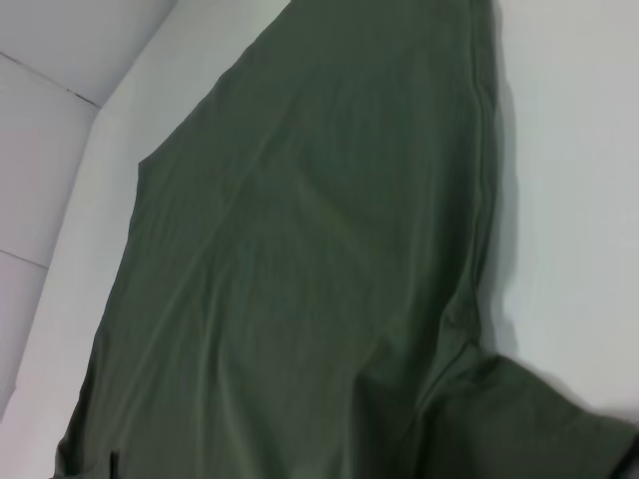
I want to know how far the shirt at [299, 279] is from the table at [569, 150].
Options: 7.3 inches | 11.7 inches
7.3 inches
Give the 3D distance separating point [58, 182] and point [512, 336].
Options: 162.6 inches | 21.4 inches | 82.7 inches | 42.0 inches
42.0 inches
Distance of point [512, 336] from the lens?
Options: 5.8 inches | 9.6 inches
9.6 inches
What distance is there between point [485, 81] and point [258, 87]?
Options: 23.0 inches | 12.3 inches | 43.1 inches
12.3 inches
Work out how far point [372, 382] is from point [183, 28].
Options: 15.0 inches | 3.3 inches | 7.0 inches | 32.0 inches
32.0 inches
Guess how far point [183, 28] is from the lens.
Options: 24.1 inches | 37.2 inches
37.2 inches
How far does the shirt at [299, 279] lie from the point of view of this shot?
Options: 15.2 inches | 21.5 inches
15.2 inches
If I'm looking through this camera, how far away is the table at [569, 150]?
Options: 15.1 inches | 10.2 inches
10.2 inches
